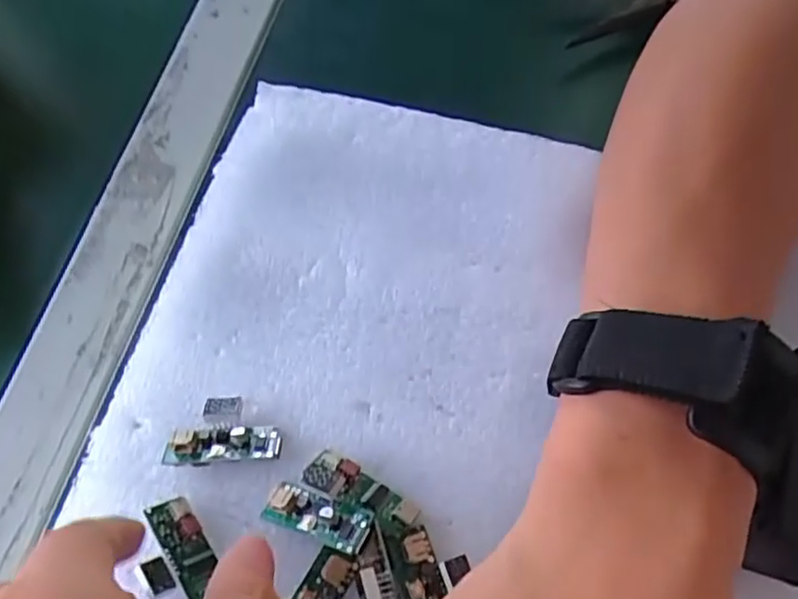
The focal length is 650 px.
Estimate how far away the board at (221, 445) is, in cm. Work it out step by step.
Endpoints: (164, 450), (282, 439)
Physical span ≈ 4.1 cm
Apparent span = √((282 − 164)² + (450 − 439)²) = 119 px
Distance from the camera = focal length × physical span ÷ apparent span = 650 × 4.1 ÷ 119 = 22.4 cm
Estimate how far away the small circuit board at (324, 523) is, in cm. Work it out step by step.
Endpoints: (270, 495), (367, 536)
Physical span ≈ 3.4 cm
Apparent span = √((367 − 270)² + (536 − 495)²) = 105 px
Distance from the camera = focal length × physical span ÷ apparent span = 650 × 3.4 ÷ 105 = 21.0 cm
